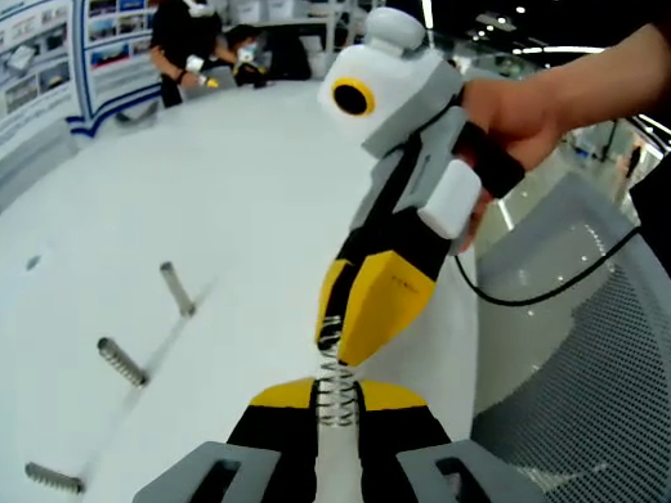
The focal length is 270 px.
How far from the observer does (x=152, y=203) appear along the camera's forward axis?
346 mm

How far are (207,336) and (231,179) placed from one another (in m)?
0.28

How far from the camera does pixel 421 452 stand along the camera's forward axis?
5.2 centimetres

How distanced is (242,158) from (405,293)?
0.45 metres

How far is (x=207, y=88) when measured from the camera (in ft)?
3.68

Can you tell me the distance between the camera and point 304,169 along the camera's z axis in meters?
0.44

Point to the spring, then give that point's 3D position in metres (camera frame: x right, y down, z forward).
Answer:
[334,368], at (0.000, 0.053, 0.116)

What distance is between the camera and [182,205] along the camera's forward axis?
345mm

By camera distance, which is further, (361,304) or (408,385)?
(408,385)

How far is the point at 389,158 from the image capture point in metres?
0.17

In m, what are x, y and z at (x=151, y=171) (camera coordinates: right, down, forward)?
(-0.359, -0.157, 0.431)

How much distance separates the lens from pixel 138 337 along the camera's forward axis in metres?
0.19

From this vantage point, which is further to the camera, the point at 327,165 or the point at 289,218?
the point at 327,165

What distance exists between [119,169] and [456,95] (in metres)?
0.65

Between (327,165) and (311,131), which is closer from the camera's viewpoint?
(327,165)

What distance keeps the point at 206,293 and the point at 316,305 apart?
0.10 metres

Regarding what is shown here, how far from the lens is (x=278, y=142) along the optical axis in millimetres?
536

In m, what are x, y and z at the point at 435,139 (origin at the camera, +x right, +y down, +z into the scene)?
(0.050, -0.055, 0.121)
